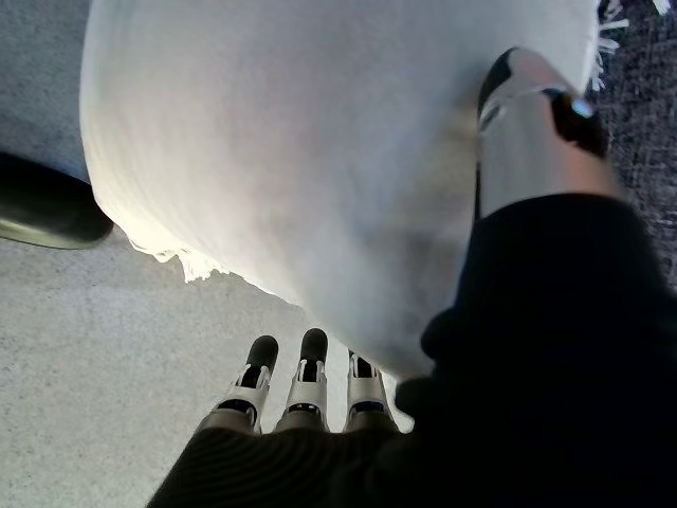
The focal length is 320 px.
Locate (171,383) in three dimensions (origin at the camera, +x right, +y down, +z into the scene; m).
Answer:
(-0.176, 0.134, 0.345)

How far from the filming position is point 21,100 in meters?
0.260

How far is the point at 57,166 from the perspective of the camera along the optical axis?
0.907 ft

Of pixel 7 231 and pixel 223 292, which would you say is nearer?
pixel 7 231

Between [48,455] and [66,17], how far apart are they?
38.8 centimetres

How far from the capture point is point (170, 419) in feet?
1.143

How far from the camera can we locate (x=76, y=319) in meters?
0.294

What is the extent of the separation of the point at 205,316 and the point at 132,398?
4.05 inches

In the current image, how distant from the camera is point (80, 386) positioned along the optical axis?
0.985ft

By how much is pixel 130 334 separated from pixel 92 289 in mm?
56

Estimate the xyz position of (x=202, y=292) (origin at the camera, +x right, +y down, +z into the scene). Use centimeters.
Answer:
(-14.6, 3.8, 35.2)

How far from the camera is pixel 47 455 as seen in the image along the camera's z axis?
290 millimetres

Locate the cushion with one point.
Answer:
(297, 137)

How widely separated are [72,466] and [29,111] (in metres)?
0.321

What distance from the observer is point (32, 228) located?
26.6cm

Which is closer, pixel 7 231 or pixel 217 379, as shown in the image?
pixel 7 231

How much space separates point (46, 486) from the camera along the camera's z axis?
0.292m
